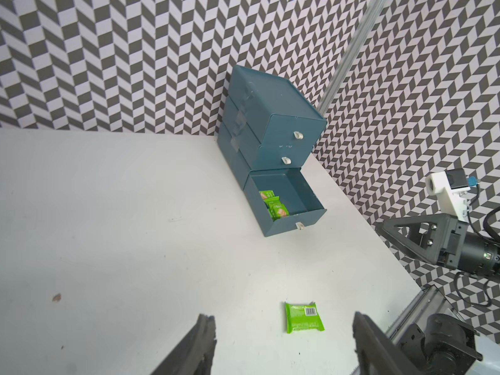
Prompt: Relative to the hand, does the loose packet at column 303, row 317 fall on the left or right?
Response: Right.

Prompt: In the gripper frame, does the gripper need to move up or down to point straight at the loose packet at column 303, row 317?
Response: Down.

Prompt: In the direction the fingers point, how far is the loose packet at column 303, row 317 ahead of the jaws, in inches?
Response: About 8.6 inches.

